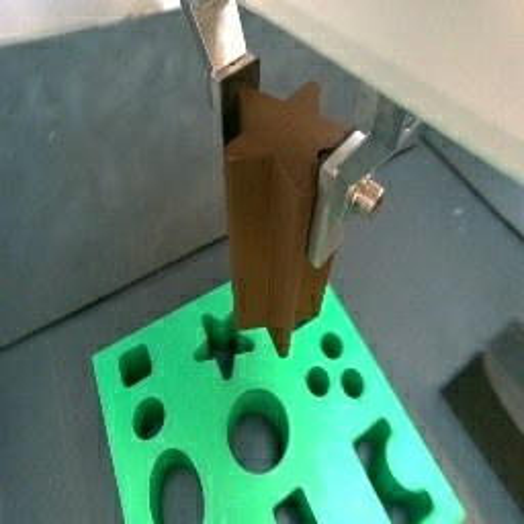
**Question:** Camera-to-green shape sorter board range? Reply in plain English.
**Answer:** 27.5 cm or so.

